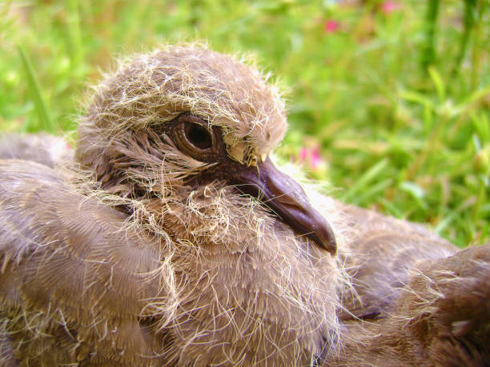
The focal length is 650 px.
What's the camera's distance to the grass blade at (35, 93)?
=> Around 20.3 centimetres.
